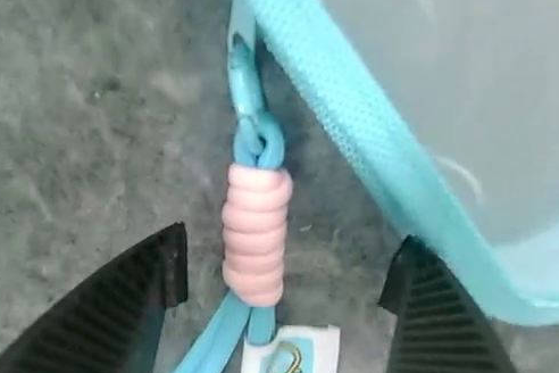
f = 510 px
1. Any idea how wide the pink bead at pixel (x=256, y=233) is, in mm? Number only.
15
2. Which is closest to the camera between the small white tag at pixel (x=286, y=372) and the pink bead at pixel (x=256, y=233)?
pink bead
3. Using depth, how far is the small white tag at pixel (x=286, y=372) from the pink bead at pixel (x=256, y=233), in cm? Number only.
5.3
